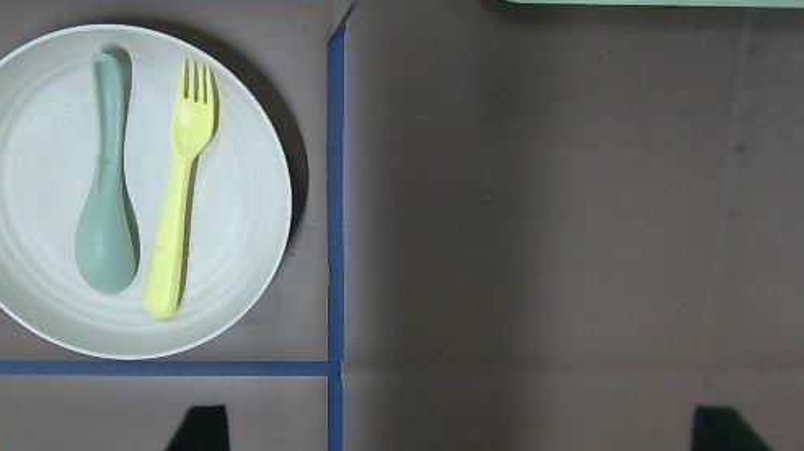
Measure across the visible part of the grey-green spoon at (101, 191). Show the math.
True size ≈ 14.5 cm
Edge pixels: (92, 58), (109, 292)
Apparent size = √((109 - 92)² + (292 - 58)²) = 235 px
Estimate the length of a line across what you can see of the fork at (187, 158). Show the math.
True size ≈ 16.1 cm
Edge pixels: (161, 318), (203, 63)
Apparent size = √((203 - 161)² + (318 - 63)²) = 258 px
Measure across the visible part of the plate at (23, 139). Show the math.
True size ≈ 20.7 cm
Edge pixels: (118, 25), (118, 359)
Apparent size = 359 - 25 = 334 px
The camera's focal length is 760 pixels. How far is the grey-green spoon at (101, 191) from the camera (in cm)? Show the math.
Depth = focal length × true size / apparent size = 760 × 14.5 / 235 = 46.9 cm
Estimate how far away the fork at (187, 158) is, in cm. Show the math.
Depth = focal length × true size / apparent size = 760 × 16.1 / 258 = 47.4 cm
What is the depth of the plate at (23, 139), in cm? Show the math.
Depth = focal length × true size / apparent size = 760 × 20.7 / 334 = 47.1 cm
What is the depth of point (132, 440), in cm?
50.8
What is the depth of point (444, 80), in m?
0.45
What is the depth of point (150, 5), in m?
0.44
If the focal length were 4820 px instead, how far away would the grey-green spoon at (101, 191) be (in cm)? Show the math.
Depth = focal length × true size / apparent size = 4820 × 14.5 / 235 = 297.4 cm
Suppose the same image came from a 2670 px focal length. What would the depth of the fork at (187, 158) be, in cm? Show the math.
Depth = focal length × true size / apparent size = 2670 × 16.1 / 258 = 166.6 cm
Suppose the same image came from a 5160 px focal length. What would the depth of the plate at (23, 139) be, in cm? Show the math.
Depth = focal length × true size / apparent size = 5160 × 20.7 / 334 = 319.8 cm
